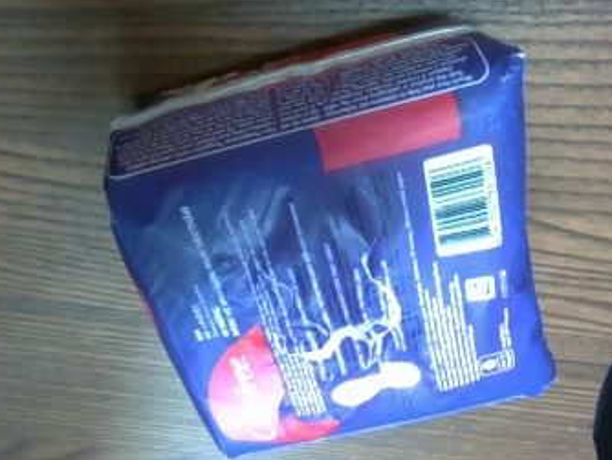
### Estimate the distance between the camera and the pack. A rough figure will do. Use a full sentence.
The range from the camera to the pack is 160mm.

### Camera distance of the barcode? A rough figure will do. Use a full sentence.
The distance between the lens and the barcode is 160mm.

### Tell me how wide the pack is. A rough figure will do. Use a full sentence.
The breadth of the pack is about 114mm.

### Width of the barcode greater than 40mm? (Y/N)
N.

